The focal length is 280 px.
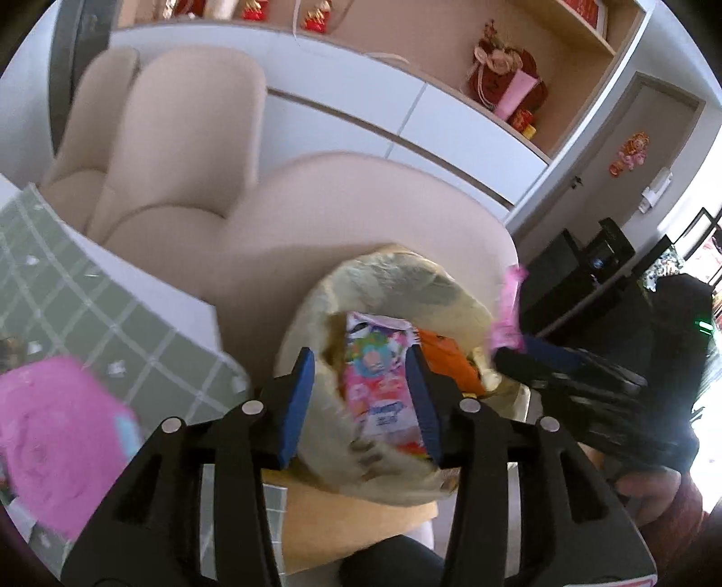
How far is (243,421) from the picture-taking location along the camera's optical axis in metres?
0.069

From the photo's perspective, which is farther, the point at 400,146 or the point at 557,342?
the point at 557,342

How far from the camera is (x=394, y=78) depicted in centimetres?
54.8

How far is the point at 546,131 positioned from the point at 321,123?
691mm

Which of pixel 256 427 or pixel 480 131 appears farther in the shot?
pixel 480 131

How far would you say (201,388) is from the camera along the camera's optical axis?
16.9 centimetres

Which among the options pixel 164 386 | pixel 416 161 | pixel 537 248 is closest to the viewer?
pixel 164 386

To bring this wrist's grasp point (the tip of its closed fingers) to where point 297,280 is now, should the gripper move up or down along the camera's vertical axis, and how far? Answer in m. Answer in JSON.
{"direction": "up", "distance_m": 0.042}

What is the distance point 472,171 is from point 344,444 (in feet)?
2.529

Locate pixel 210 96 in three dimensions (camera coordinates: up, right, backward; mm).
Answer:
(461, -355, -479)

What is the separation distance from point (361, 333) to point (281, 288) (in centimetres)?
8.1

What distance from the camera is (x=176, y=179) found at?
599mm

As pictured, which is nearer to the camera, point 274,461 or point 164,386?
point 274,461

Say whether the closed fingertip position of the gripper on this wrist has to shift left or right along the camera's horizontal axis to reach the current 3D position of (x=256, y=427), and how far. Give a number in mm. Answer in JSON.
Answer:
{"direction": "left", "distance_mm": 29}

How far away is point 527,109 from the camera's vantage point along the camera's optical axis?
0.677 meters

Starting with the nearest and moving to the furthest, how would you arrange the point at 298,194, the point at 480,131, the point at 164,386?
the point at 164,386 → the point at 298,194 → the point at 480,131

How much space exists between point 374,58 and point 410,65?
0.982ft

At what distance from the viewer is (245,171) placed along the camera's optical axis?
61.0 cm

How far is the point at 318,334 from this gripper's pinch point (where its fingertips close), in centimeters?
6.6

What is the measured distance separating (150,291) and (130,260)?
1.665ft

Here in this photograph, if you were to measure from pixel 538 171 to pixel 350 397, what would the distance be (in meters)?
0.803

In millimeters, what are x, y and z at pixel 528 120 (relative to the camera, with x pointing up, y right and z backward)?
(551, 559, -659)

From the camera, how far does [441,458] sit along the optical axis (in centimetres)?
6.3

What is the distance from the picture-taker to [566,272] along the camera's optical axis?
4.153 feet

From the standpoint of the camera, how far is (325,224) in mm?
236

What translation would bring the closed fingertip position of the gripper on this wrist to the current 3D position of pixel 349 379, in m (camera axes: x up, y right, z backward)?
(-0.035, -0.007, -0.075)

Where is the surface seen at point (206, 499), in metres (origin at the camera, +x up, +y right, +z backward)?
(-0.141, -0.101, -0.123)
